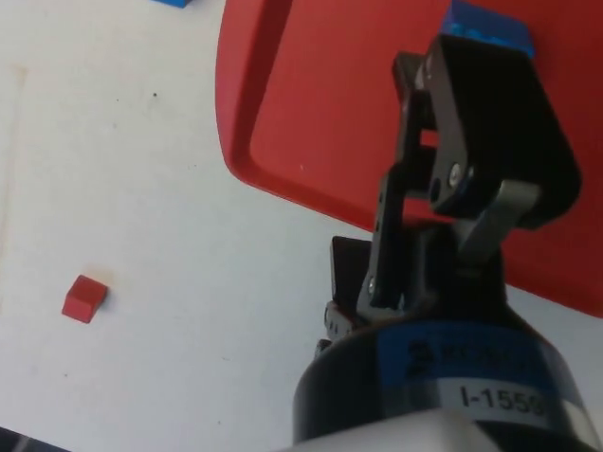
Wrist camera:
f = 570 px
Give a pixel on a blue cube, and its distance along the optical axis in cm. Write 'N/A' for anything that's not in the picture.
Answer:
[490, 30], 33.2 centimeters
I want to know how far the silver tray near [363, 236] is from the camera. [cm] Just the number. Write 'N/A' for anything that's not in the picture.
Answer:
N/A
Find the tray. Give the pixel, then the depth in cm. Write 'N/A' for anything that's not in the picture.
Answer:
[319, 93], 41.3 centimeters
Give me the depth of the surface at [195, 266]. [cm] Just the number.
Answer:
53.6
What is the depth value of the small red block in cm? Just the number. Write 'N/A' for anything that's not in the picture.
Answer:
55.0
